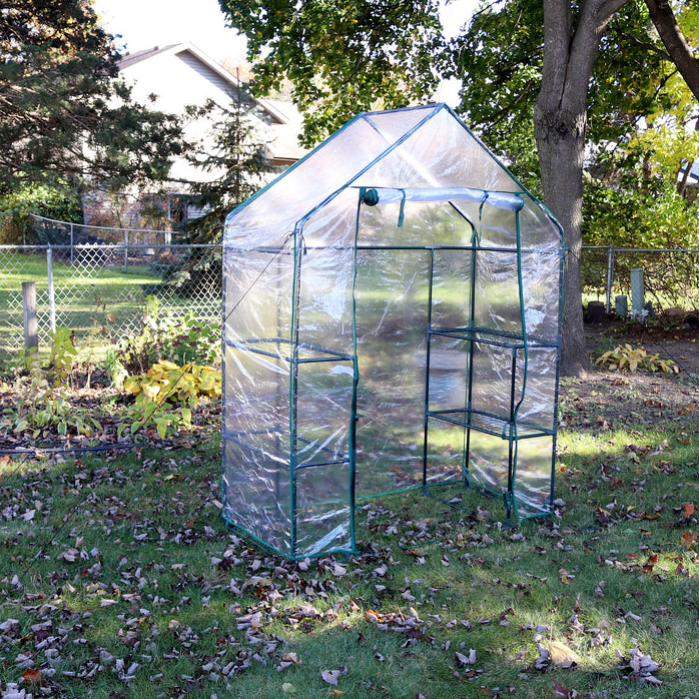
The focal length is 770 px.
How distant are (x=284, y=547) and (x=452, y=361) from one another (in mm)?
2028

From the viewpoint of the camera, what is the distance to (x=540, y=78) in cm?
1309

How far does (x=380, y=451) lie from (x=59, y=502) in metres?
2.32

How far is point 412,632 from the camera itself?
3874 mm

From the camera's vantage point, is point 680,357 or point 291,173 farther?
point 680,357

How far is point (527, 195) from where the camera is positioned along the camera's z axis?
5.15m

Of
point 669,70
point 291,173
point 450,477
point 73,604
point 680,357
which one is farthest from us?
point 669,70

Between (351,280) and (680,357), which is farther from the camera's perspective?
(680,357)

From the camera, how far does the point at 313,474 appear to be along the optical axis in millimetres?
4660

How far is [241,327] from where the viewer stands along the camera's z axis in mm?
5063

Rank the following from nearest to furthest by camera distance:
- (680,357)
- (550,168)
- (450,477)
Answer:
(450,477) → (550,168) → (680,357)

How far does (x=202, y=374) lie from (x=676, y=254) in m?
11.6

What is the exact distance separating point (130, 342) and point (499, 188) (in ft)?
15.8

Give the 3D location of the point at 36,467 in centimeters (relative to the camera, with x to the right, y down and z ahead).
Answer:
(-247, 93, 611)

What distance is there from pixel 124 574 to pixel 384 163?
9.30 ft

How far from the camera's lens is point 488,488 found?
5.82 metres

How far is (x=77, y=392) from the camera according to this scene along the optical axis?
7.84m

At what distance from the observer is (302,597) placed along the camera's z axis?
13.9 feet

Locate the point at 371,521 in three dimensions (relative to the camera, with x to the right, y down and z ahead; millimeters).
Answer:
(149, 1187, 5309)

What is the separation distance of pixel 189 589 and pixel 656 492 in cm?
359

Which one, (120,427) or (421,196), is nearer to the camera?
(421,196)

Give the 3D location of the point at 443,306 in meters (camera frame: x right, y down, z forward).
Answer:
(0.72, -0.33, 5.84)

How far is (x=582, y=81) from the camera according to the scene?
901 centimetres
